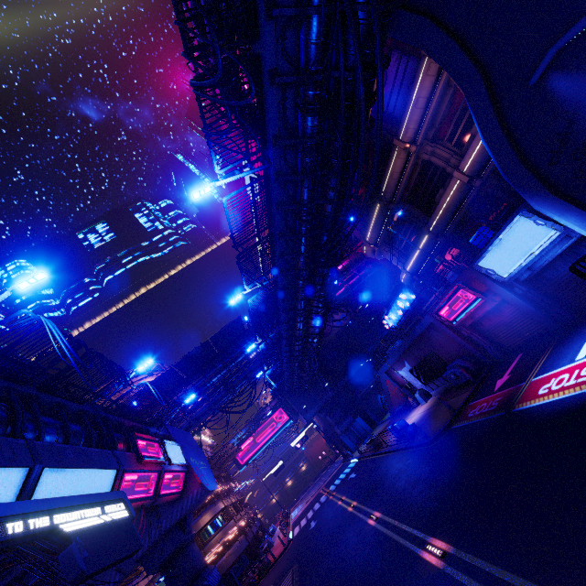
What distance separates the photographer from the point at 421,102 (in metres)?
17.3

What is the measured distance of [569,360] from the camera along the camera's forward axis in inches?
428

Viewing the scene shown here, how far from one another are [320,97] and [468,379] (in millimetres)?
17970

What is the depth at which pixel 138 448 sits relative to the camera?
583 inches

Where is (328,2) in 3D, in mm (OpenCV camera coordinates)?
(916, -7558, 7617)

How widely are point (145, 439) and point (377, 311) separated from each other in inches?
1601

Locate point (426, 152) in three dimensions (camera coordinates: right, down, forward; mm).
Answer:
(8902, -9391, 19578)

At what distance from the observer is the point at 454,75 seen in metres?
9.27

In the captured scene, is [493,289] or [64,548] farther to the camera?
[493,289]

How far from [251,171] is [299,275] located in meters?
6.96

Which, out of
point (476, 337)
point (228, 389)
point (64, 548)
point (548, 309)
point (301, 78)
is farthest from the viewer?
point (228, 389)

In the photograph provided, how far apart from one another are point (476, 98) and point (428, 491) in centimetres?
1465

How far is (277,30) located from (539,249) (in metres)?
12.6

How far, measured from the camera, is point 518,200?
17234mm

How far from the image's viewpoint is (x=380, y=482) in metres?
19.2

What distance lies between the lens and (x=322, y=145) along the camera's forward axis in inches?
447

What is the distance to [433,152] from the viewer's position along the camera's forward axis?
63.6ft

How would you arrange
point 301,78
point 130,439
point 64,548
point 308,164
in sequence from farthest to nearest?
point 130,439, point 308,164, point 301,78, point 64,548

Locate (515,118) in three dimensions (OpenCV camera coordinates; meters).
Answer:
(6.85, -5.38, 9.04)

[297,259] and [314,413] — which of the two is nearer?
[297,259]

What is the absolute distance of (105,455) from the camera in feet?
41.0

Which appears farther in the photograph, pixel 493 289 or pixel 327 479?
pixel 327 479

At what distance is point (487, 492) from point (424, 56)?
20052 mm
